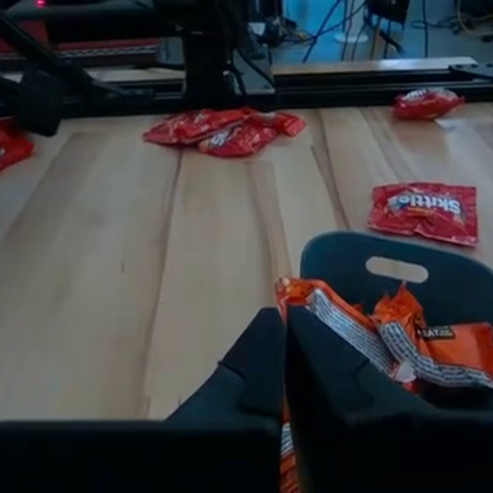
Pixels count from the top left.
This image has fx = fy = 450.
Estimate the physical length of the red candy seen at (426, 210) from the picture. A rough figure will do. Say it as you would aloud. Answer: Eight centimetres.
